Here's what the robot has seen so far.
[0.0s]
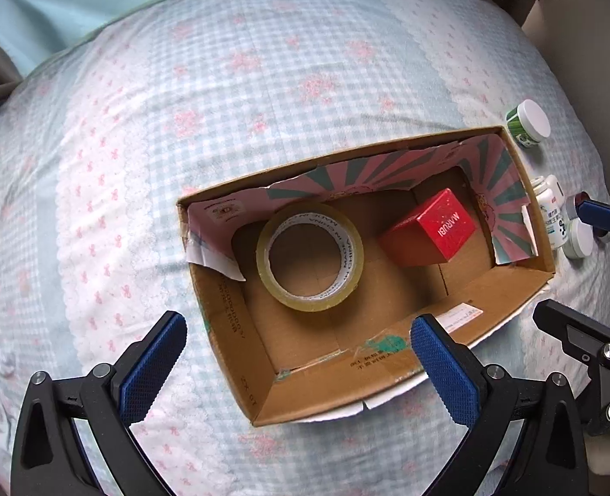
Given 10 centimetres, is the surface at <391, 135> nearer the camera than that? No.
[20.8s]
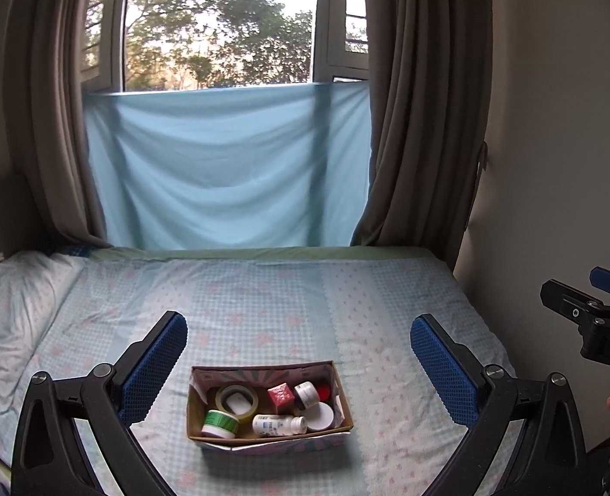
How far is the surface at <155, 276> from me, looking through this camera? 87.4 centimetres.
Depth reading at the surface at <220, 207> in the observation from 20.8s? 113.4 centimetres.
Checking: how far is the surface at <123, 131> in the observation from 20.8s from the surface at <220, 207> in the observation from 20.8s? 59.8 centimetres.
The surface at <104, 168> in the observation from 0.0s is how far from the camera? 31.4 centimetres.
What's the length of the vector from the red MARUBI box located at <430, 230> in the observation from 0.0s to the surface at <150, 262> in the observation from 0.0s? 31.1 centimetres.
